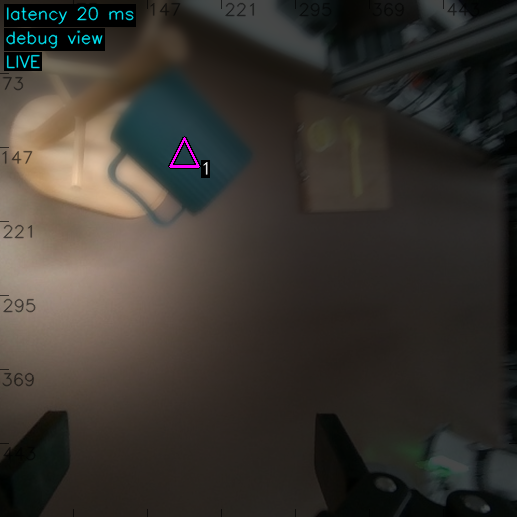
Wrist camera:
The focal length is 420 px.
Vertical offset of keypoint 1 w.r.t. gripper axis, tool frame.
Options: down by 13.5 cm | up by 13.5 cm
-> up by 13.5 cm
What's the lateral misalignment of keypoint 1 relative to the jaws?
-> Left by 1.8 cm
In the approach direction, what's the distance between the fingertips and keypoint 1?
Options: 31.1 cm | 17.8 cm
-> 17.8 cm
